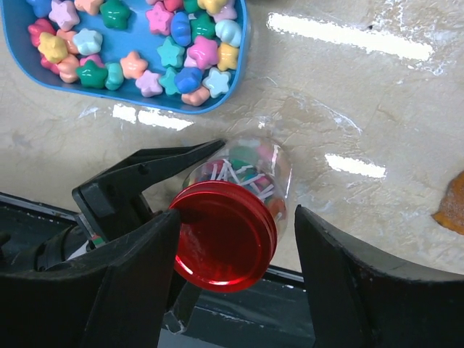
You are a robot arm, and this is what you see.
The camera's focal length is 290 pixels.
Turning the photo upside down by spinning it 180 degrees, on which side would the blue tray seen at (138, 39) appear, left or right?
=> Right
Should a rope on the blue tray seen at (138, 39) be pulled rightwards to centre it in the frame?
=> Yes
